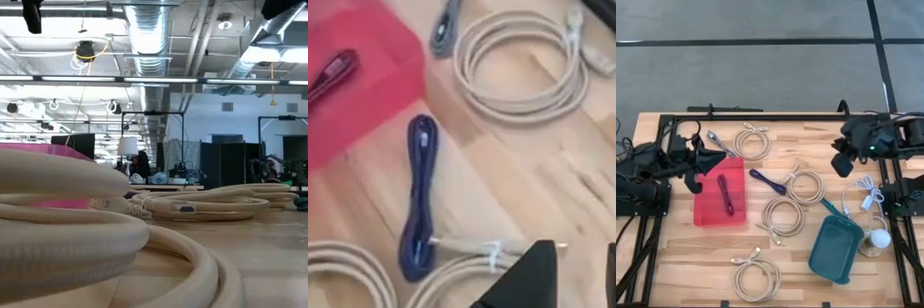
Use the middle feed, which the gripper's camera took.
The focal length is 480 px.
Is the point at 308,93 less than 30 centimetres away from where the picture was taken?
No.
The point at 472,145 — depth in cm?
49.5 centimetres.
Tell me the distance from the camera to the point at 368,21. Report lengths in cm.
58.6 centimetres.
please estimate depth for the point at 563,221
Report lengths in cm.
44.2 centimetres.
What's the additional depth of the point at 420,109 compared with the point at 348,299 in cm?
9.3 centimetres.
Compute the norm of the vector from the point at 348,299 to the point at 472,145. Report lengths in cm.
18.6 centimetres.
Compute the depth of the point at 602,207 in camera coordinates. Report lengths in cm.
44.4 centimetres.
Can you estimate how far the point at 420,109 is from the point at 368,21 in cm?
13.8 centimetres.
